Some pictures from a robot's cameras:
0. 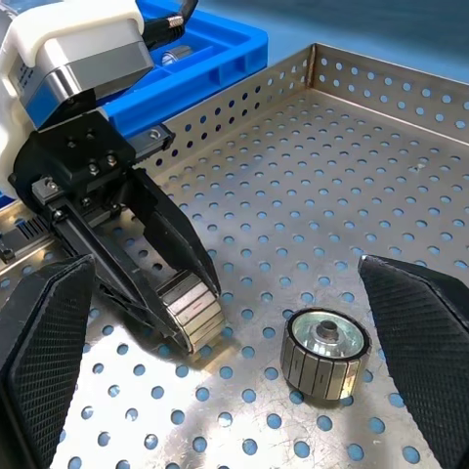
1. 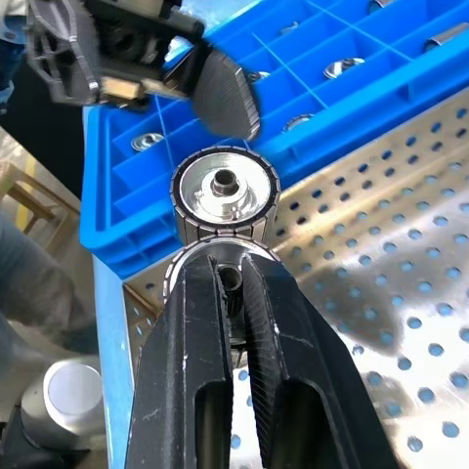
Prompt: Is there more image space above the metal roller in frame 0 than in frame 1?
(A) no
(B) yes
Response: (B)

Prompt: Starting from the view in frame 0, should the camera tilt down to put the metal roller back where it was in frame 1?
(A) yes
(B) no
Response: (A)

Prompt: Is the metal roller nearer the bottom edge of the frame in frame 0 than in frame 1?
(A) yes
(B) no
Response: (A)

